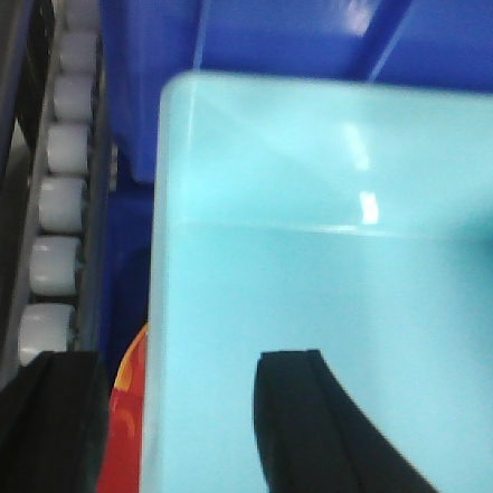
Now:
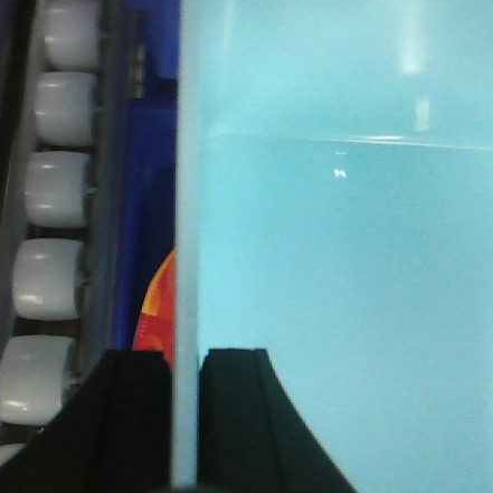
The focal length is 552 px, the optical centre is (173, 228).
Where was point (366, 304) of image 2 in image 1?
hidden
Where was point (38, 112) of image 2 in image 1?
[40, 206]
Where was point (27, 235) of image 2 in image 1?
[29, 301]
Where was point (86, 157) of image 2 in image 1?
[77, 240]
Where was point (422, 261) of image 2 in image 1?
[332, 322]
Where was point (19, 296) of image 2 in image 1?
[21, 353]
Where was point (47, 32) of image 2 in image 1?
[48, 146]
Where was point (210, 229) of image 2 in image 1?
[173, 299]
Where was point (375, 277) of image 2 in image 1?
[298, 335]
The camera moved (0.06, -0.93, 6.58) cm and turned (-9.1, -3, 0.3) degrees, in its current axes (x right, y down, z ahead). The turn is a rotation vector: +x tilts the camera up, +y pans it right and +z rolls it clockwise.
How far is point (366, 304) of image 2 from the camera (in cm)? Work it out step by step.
Same point in image 1: hidden, so can't triangulate
Depth ≈ 20.4 cm
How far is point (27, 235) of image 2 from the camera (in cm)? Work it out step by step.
Same point in image 1: (29, 301)
Lens distortion: small
Without the rotation = (29, 301) rotated by (9.1, 3, -0.3) degrees = (61, 213)
Disparity in x = 61 - 27 = 34 px
Pixels from centre = 61 - 173 = -112 px
Depth = (focal length * move right - pixels from centre * move ahead) / disparity = (552 * 0.06 - (-112) * 6.58) / 34 = (33.12 - (-736.96)) / 34 = 770.08 / 34 = 22.6 cm
